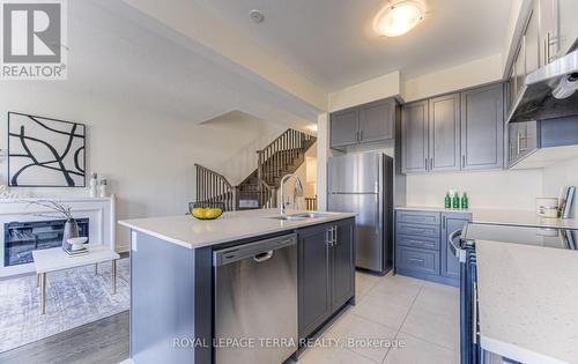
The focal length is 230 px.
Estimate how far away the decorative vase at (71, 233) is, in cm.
266.8
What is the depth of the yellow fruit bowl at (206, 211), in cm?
179.7
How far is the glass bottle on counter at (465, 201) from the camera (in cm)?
313.1
